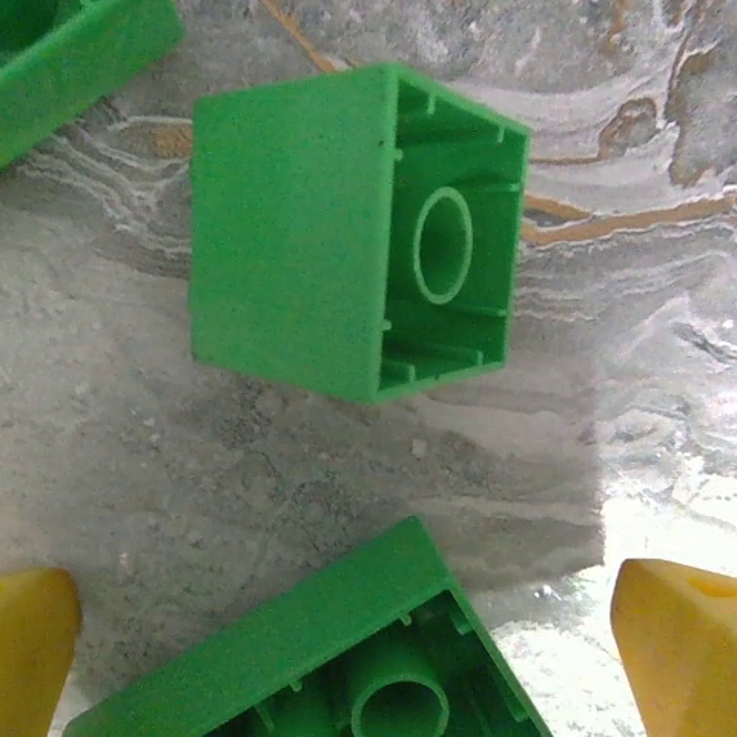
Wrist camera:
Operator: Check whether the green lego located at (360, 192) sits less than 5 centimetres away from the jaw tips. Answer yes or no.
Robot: no
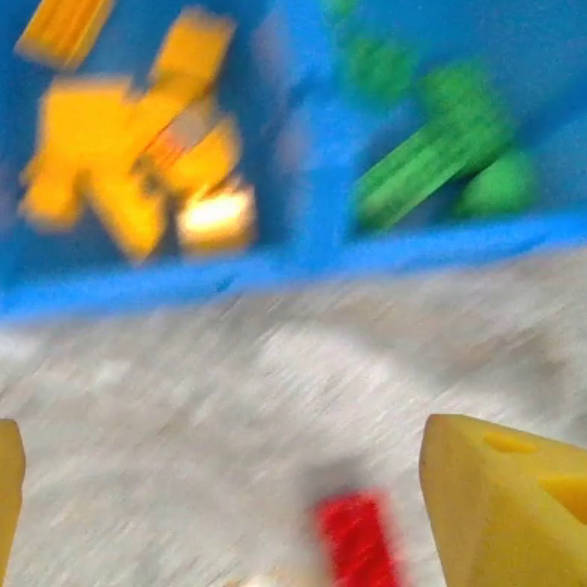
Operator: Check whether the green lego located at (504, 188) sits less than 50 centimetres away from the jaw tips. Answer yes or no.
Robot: yes
